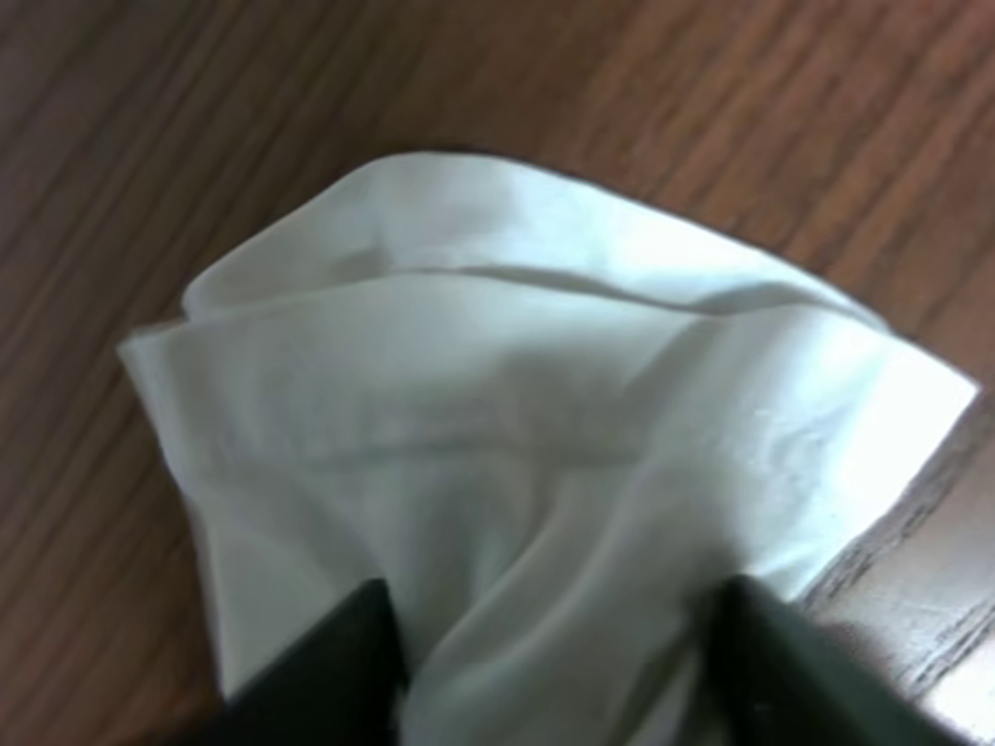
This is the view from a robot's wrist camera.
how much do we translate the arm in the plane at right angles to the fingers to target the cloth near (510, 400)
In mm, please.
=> 6mm to the left; 29mm up.
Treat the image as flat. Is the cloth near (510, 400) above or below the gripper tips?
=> Above.
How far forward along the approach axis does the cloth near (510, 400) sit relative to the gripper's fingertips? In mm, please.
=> Approx. 10mm.
